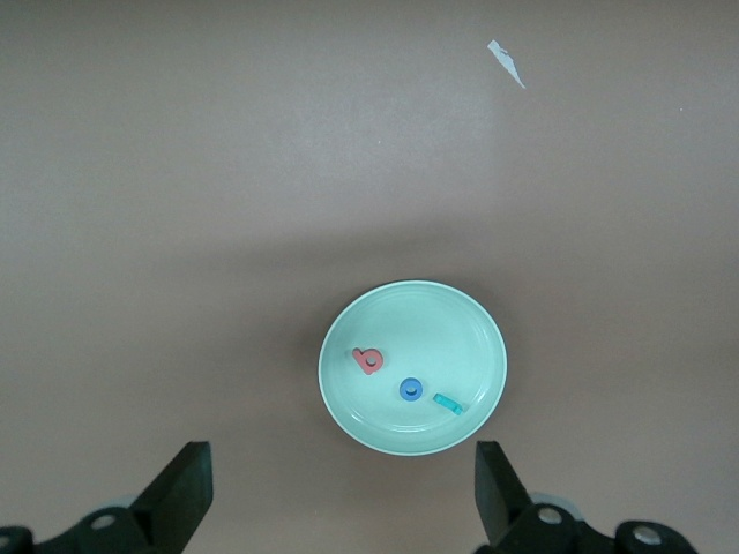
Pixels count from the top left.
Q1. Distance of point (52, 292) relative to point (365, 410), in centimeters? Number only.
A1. 35.2

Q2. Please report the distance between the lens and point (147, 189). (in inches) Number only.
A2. 17.4

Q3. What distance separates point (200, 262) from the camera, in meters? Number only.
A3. 0.460

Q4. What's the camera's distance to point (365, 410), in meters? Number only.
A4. 0.493

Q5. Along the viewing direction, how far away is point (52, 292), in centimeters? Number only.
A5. 46.2

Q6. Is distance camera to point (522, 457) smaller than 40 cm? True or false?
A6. false

